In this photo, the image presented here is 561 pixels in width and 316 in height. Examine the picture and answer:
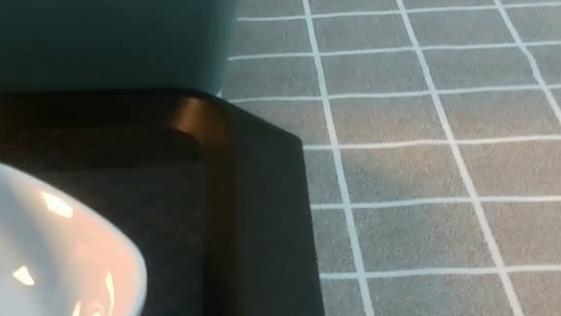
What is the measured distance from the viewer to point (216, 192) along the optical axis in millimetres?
364

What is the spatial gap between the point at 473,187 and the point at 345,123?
7.0 centimetres

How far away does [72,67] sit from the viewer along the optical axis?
16.22 inches

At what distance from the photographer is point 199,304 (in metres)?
0.325

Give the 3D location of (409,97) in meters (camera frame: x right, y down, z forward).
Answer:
(0.061, -0.029, 0.458)

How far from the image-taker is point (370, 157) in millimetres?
417

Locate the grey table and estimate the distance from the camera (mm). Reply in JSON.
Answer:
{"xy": [556, 136], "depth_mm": 431}

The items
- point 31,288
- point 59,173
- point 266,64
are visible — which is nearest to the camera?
point 31,288

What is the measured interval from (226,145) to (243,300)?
0.094m

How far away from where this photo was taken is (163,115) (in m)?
0.411

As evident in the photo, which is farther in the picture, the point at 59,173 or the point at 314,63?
the point at 314,63

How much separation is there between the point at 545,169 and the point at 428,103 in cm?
6.8

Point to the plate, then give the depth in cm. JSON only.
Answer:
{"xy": [16, 293], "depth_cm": 30.2}

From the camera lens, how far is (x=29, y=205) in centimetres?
31.1

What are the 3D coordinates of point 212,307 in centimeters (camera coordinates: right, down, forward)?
(-2.3, 5.1, 31.8)

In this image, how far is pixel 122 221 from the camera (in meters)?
0.360

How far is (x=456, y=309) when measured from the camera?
0.341m

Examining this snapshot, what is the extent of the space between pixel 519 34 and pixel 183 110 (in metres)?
0.196

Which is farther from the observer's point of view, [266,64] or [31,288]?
[266,64]
